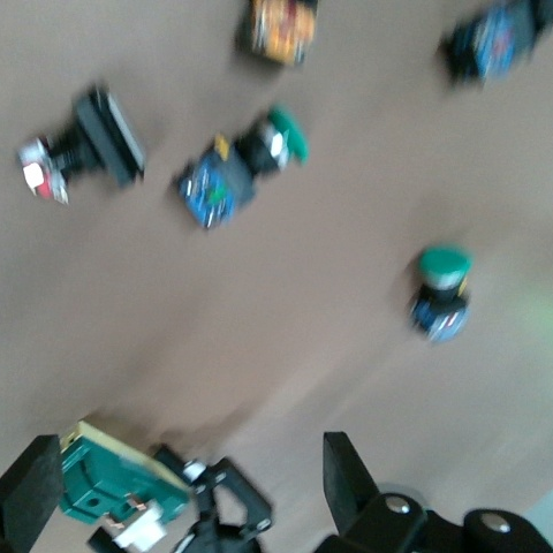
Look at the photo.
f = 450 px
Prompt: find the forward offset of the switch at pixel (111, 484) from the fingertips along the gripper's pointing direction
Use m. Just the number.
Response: 0.145

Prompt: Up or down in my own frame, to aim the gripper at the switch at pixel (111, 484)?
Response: down

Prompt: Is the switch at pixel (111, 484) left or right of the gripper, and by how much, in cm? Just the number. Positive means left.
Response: 6.8

